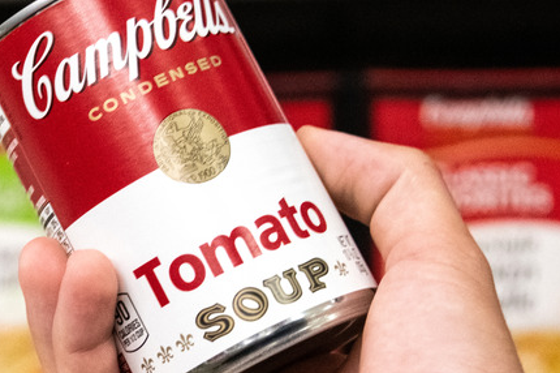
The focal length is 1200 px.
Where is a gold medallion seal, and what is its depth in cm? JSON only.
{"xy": [192, 146], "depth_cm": 30.0}
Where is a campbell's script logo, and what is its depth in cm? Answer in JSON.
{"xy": [119, 47], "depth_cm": 30.3}
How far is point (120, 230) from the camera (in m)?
0.301
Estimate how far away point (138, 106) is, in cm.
30.2
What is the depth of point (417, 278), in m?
0.319
